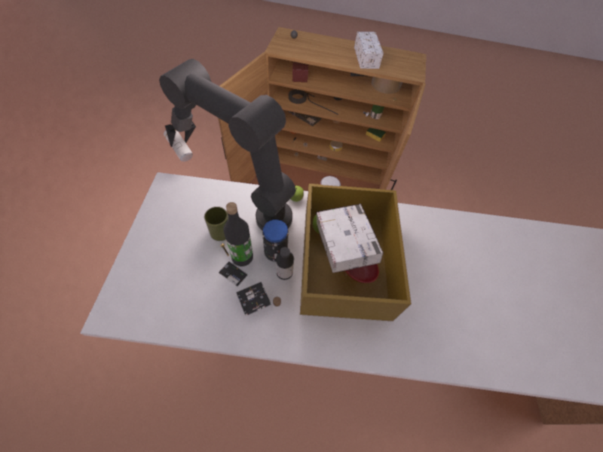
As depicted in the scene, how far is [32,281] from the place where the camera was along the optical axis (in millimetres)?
1742

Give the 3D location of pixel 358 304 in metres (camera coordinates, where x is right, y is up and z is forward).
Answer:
(0.161, -0.223, 0.904)

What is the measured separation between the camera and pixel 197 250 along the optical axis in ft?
3.658

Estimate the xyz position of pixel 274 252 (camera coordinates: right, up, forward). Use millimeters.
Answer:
(-88, -88, 1044)

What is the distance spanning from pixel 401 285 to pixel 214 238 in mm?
645

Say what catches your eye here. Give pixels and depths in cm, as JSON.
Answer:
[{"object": "can", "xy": [180, 148], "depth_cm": 121.7}, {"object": "card", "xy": [233, 273], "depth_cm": 107.5}, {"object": "mug", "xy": [216, 218], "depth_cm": 114.8}, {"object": "bottle", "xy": [237, 236], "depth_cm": 93.1}]

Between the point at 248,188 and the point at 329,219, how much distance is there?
1.390ft

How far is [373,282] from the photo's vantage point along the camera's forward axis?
1.085 meters

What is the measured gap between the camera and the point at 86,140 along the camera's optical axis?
232.0 centimetres

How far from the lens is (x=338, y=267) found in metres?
0.927

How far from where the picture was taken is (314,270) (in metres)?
1.096

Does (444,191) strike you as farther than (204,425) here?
Yes

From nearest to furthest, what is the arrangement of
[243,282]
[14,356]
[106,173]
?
[243,282] → [14,356] → [106,173]

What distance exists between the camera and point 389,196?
1.107 metres

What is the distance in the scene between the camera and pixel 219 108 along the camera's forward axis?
2.876ft

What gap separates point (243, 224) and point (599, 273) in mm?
1287

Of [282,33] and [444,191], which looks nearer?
[282,33]

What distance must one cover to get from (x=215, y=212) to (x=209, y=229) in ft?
0.225
